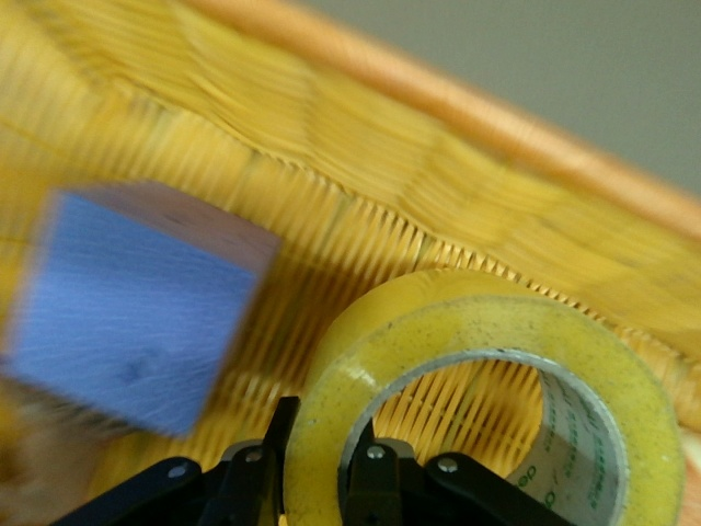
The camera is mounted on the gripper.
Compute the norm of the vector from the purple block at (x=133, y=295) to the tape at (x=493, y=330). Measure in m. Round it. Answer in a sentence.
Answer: Measured point to point, the purple block at (x=133, y=295) and the tape at (x=493, y=330) are 0.10 m apart.
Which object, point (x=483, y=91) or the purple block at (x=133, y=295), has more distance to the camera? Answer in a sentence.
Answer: When point (x=483, y=91) and the purple block at (x=133, y=295) are compared by camera distance, the farther is point (x=483, y=91).
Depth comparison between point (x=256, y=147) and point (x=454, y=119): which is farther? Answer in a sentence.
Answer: In this photo, of point (x=256, y=147) and point (x=454, y=119), the more distant one is point (x=256, y=147).
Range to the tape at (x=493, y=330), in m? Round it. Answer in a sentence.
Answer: In this image, the depth of the tape at (x=493, y=330) is roughly 0.11 m.
